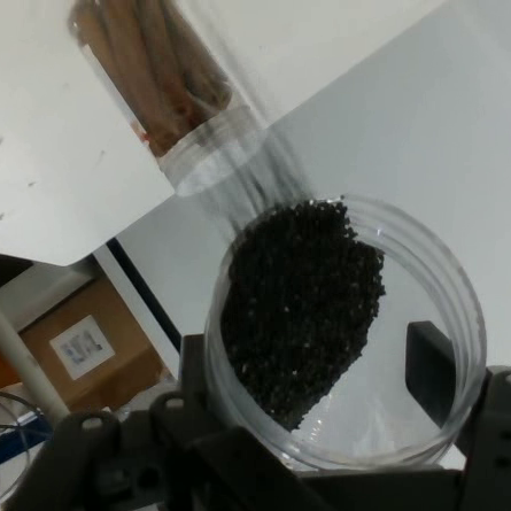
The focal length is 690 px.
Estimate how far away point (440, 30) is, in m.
1.036
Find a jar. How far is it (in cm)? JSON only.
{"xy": [176, 98], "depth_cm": 38.2}
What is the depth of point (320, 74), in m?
0.795
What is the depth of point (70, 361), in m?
1.412
